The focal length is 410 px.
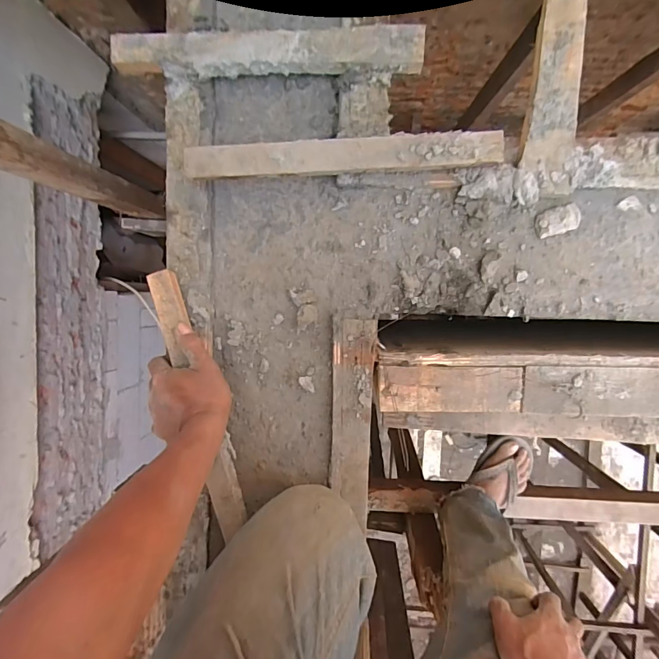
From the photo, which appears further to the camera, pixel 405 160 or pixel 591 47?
pixel 591 47

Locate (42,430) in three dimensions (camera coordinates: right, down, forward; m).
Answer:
(-1.042, 0.368, 1.488)

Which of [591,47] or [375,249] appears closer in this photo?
[375,249]

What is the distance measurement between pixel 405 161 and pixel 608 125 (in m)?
2.231

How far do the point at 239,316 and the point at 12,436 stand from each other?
127.2cm

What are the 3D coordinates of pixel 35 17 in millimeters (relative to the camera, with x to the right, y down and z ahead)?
(-909, -966, 1267)

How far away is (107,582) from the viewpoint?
0.240 metres

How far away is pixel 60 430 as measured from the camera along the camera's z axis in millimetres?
1587

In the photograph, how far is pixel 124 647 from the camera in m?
0.243

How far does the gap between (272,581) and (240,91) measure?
1.732 feet

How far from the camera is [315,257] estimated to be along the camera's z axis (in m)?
0.497

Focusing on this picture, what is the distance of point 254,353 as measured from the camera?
513 mm

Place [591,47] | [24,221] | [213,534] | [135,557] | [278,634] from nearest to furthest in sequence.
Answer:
1. [135,557]
2. [278,634]
3. [213,534]
4. [24,221]
5. [591,47]

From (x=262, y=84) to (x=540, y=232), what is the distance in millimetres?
372

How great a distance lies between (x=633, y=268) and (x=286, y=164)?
1.364ft

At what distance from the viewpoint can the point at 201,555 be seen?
1.698ft

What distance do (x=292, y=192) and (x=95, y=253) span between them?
61.00 inches

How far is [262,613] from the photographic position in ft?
1.185

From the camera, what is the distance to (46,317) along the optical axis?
4.790 feet

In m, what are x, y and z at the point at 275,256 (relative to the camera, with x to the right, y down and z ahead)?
(-0.066, -0.089, 0.501)

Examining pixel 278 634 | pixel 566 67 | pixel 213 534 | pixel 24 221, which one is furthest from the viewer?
pixel 24 221

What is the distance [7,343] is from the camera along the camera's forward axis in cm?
128.4

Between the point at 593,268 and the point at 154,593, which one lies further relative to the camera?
the point at 593,268
